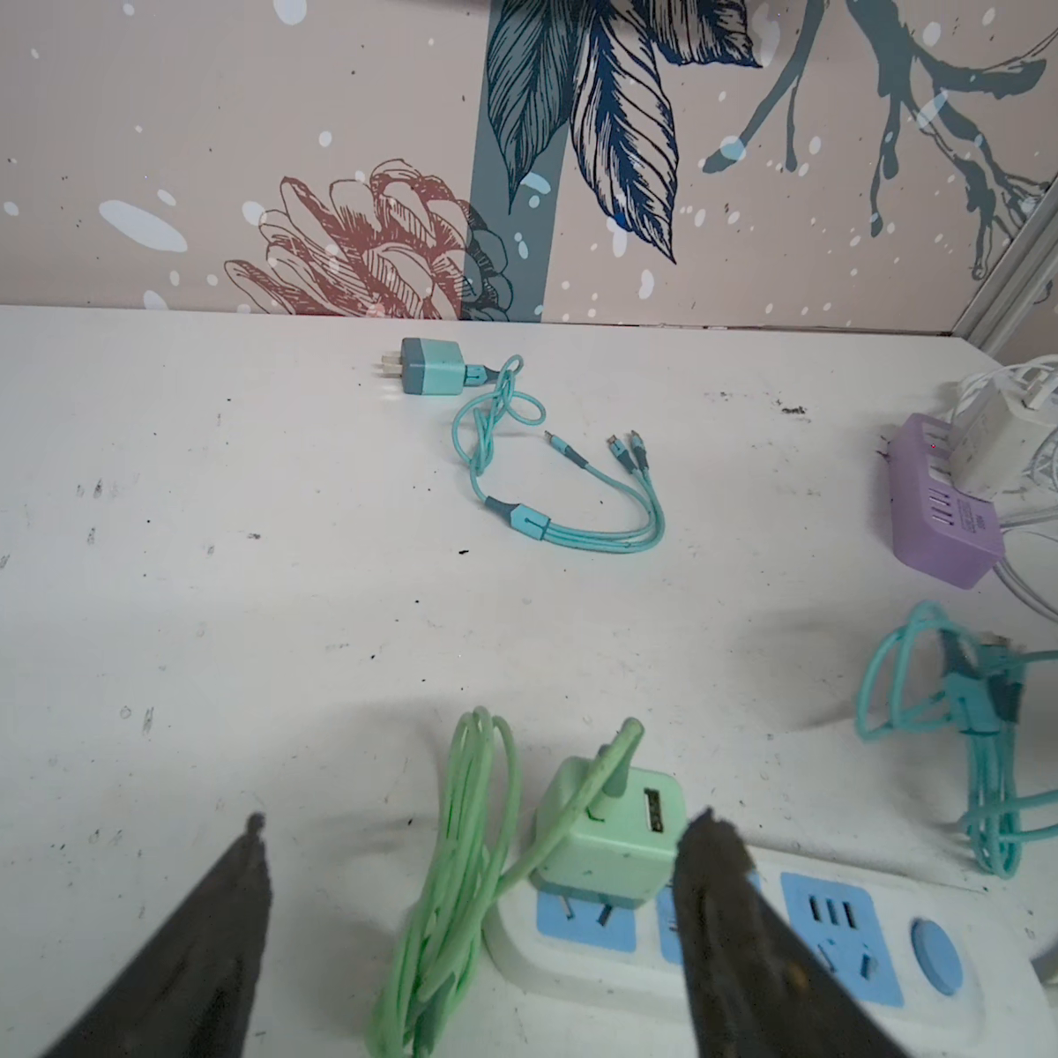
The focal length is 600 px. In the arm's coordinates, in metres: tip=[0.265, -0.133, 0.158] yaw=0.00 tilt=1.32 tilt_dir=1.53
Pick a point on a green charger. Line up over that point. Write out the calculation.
Green charger: at (609, 838)
Spot straight below the gripper: (412, 1010)
Gap right in the image: about 0.054 m
Gap up in the image: about 0.035 m
Image right, in the arm's axes = (cos(yaw), sin(yaw)) = (cos(0.00), sin(0.00)) = (1.000, 0.000)
Image up, in the arm's axes = (-sin(yaw), cos(yaw)) = (0.000, 1.000)
Move = gap right * image right + gap up * image up = 0.054 * (1.000, 0.000) + 0.035 * (0.000, 1.000) = (0.054, 0.035) m
Target = tip + move = (0.265, -0.133) + (0.054, 0.035) = (0.319, -0.098) m
Distance to move = sqrt(0.054^2 + 0.035^2) = 0.064 m
Lined up before the move (within 0.02 m)? 0.064 >= 0.02, so no
